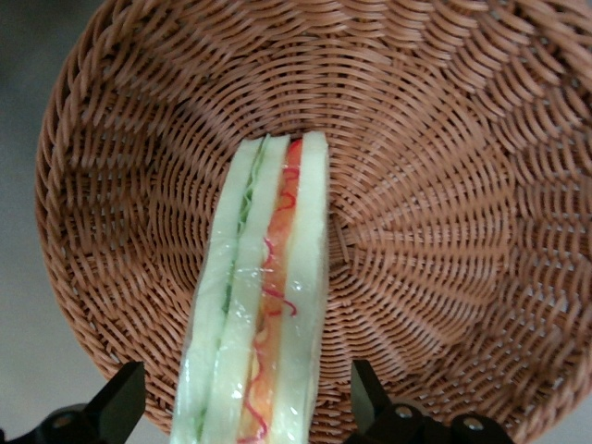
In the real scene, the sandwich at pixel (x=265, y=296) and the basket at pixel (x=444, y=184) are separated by 5 inches, point to point.
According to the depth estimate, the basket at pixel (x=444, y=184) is 8 inches from the camera.
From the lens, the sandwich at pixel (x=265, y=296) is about 6 inches away.
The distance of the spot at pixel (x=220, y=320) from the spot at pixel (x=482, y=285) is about 6 inches.
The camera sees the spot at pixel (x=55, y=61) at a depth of 8 inches.
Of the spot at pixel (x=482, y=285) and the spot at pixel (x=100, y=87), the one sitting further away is the spot at pixel (x=482, y=285).
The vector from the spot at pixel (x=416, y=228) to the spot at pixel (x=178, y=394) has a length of 6 inches.
